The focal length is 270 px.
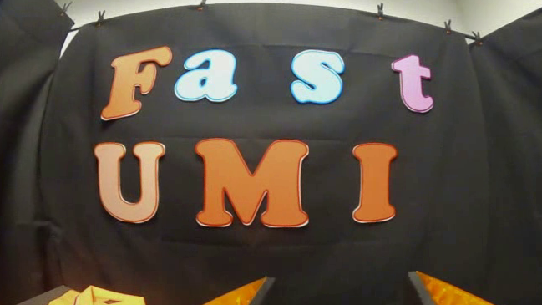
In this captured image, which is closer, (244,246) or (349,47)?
(244,246)

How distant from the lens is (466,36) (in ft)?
3.44

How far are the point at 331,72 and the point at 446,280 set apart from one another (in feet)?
3.65

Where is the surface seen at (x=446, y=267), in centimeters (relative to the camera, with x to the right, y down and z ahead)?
(69.4, 56.1, 84.2)

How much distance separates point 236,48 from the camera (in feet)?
3.26

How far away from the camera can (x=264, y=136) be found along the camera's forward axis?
3.036 ft

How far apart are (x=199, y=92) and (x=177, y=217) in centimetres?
50.8

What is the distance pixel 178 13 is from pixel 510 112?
62.12 inches

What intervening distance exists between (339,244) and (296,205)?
224 mm

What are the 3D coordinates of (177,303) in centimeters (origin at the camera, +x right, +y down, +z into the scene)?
(-40.7, 63.2, 82.3)

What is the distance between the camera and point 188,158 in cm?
90.5

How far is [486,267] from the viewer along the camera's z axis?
79.8 cm

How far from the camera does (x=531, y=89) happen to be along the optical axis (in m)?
0.69

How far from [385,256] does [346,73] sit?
827 millimetres

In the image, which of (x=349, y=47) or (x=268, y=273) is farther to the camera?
(x=349, y=47)

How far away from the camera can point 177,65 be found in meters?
0.97

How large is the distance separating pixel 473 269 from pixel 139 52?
6.014 feet

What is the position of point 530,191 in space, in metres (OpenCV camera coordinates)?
(0.987, 0.174, 0.667)

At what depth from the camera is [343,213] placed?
2.918 feet

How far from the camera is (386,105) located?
965 mm
